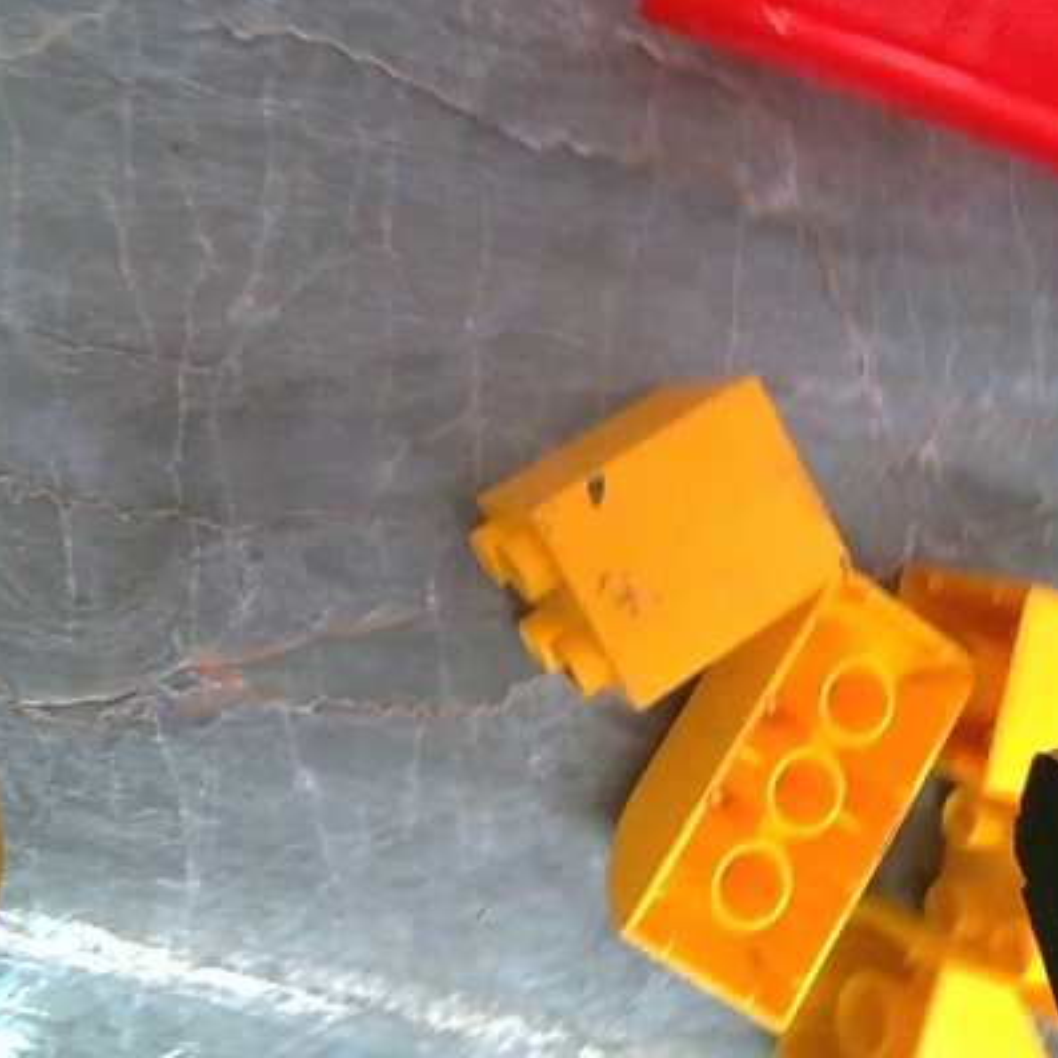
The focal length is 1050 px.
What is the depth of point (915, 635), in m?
0.16
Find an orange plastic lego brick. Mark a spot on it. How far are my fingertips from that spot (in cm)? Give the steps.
Where the fingertips would meet: pixel (498, 809), depth ≈ 9.4 cm
Orange plastic lego brick: pixel (779, 784), depth ≈ 16.2 cm
Ahead = object depth - fingertip depth = 16.2 - 9.4 = 6.8 cm
Right of the fingertips ≈ 4.5 cm
Down from the fingertips ≈ 2.2 cm
Straight-line distance = sqrt(ahead^2 + right^2 + down^2) = sqrt(6.8^2 + 4.5^2 + 2.2^2) = 8.4 cm
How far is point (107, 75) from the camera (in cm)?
15.7
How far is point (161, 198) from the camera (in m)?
0.16
